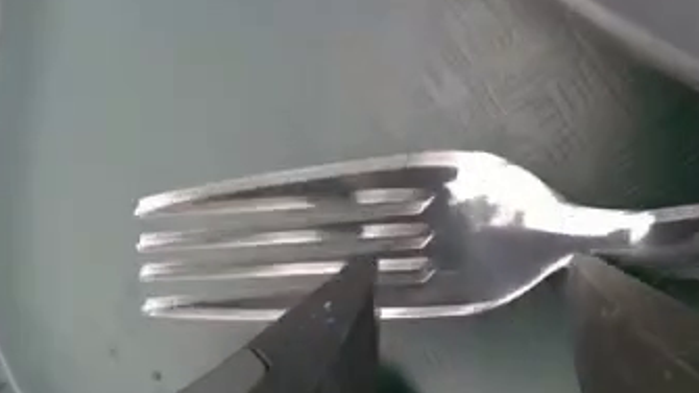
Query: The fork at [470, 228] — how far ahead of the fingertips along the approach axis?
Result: 10 millimeters.
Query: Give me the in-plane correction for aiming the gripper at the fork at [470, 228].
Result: Left 0 millimeters / up 8 millimeters.
